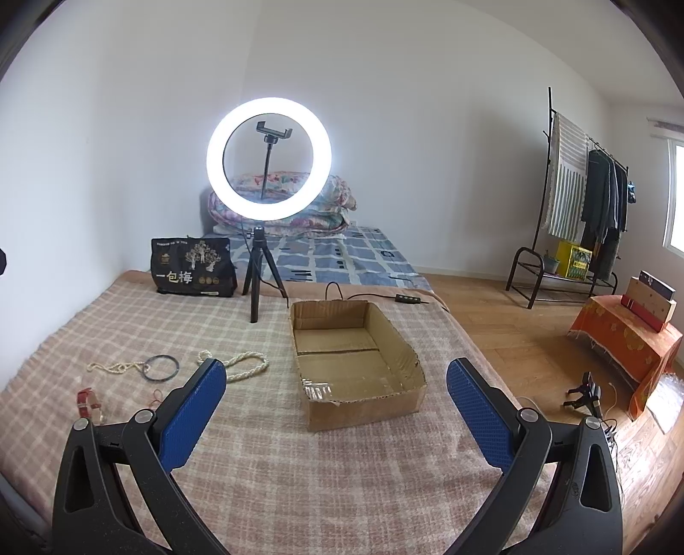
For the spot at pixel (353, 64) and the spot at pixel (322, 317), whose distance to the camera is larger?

spot at pixel (353, 64)

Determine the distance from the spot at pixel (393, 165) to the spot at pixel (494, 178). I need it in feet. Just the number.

2.7

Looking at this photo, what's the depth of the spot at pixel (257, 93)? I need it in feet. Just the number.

4.4

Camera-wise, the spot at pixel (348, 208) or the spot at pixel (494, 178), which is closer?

spot at pixel (348, 208)

